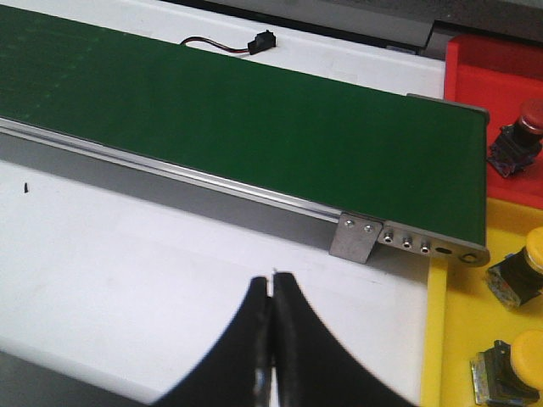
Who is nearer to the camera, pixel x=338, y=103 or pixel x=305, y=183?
Pixel x=305, y=183.

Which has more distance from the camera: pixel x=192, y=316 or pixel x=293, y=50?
Pixel x=293, y=50.

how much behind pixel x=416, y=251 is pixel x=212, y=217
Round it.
About 7 centimetres.

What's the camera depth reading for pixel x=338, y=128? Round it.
About 38 centimetres.

